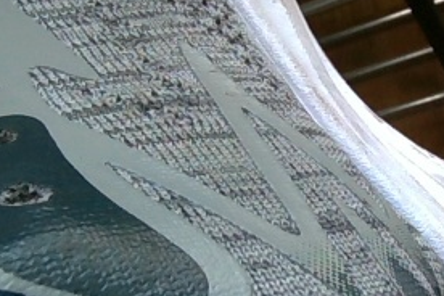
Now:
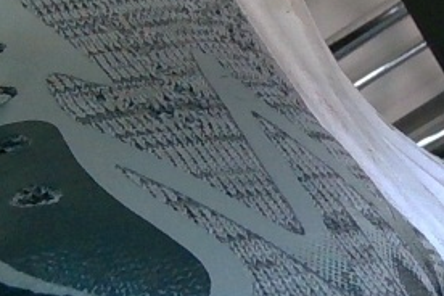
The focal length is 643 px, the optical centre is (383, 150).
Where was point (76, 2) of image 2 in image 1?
moved
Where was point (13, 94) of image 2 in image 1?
moved
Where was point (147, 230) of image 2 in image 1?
on the gripper
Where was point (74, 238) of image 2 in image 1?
on the gripper
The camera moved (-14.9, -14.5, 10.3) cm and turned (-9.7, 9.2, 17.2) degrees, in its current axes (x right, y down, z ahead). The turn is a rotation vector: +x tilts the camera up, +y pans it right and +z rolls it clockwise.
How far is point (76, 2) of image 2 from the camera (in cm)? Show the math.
In image 1: it moved, so can't triangulate
Depth by eye ≈ 11.5 cm
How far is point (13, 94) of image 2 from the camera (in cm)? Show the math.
In image 1: it moved, so can't triangulate
Depth by eye ≈ 9.6 cm
